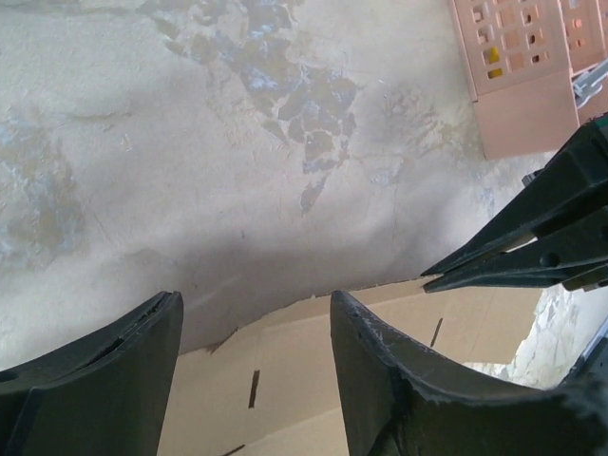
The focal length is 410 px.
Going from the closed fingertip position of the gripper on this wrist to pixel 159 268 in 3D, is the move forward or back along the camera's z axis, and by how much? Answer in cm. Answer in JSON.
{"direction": "forward", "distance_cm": 9.0}

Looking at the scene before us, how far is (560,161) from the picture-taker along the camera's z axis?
20.1 cm

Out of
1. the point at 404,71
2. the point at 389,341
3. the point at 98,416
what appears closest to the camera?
the point at 98,416

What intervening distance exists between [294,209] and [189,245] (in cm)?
8.3

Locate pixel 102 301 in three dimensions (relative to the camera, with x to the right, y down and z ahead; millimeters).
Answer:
(-112, 41, 218)

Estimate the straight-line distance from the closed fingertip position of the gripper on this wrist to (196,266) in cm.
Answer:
11.5

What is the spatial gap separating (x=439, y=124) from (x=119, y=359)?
1.240 ft

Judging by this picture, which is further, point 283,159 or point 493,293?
point 493,293

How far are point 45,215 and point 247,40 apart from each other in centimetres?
17.1

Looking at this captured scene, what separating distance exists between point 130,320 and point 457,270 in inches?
8.01

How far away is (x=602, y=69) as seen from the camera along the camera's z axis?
0.388m

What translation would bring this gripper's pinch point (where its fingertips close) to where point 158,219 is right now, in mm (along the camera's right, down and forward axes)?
(-69, -31, 90)

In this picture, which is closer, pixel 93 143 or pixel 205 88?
pixel 93 143

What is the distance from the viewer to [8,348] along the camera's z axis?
191mm

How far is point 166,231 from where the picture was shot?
0.787 ft

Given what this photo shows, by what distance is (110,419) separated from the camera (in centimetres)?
8.0

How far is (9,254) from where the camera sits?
0.630 feet

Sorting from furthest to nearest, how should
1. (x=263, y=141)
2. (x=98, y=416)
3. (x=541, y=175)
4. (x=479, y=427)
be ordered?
1. (x=263, y=141)
2. (x=541, y=175)
3. (x=98, y=416)
4. (x=479, y=427)

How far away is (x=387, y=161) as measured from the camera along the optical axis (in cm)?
35.5

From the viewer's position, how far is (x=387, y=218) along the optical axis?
0.354 metres

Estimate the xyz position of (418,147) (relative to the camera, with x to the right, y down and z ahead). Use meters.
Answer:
(0.103, -0.073, 0.379)

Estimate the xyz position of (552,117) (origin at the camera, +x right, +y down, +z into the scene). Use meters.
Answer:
(0.222, -0.099, 0.381)

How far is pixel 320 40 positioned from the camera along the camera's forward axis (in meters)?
0.313

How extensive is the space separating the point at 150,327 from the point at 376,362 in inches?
2.32

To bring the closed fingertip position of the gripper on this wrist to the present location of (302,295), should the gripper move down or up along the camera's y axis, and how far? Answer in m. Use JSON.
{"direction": "down", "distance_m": 0.023}

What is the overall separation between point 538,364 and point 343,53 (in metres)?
0.431

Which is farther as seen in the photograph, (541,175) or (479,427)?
(541,175)
